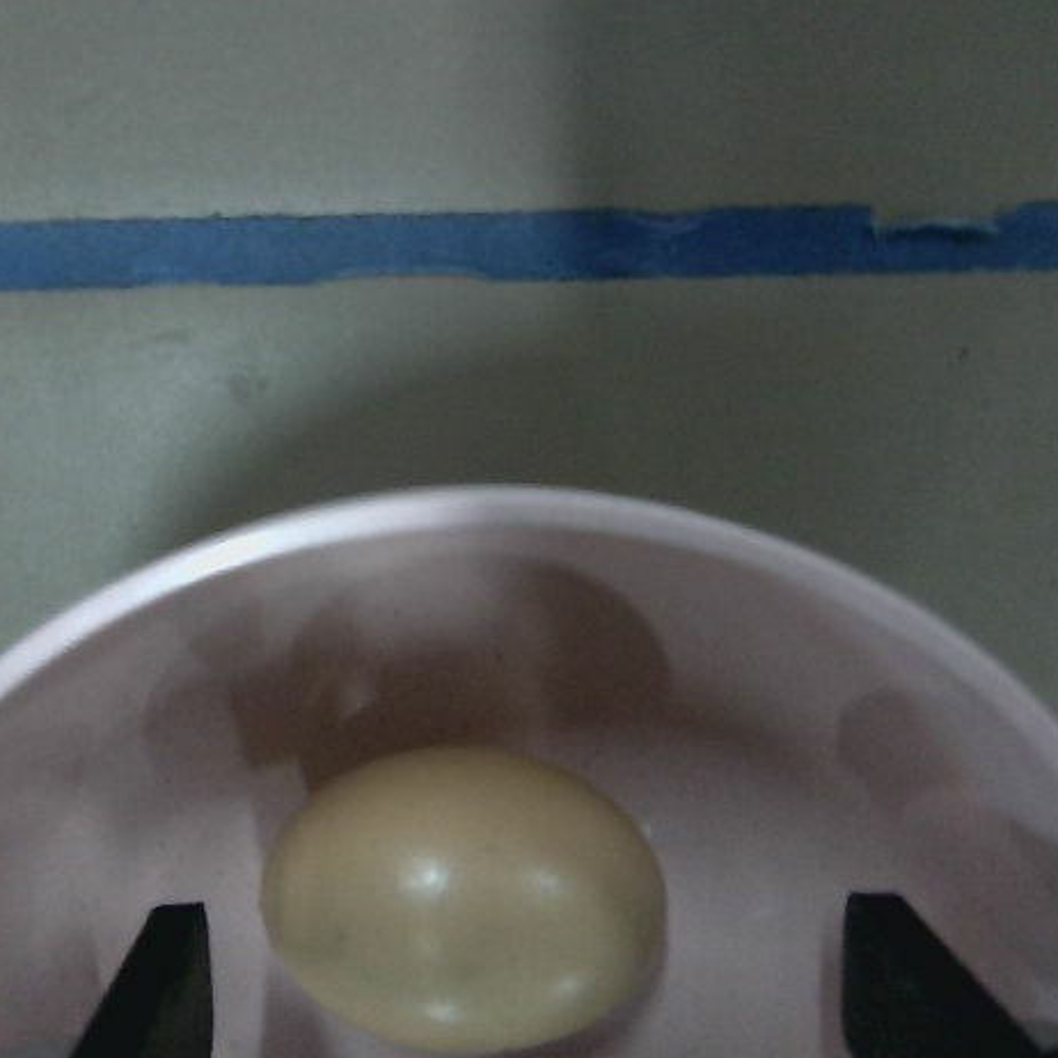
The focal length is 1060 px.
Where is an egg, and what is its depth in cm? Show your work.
Position in the image: (463, 901)
Endpoints: (262, 901), (665, 901)
Apparent size = 665 - 262 = 403 px
True size ≈ 5.7 cm
Distance = focal length · true size / apparent size = 1060 · 5.7 / 403 = 15.0 cm
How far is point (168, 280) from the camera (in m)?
0.158
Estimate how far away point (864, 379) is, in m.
0.163
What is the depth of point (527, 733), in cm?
16.9
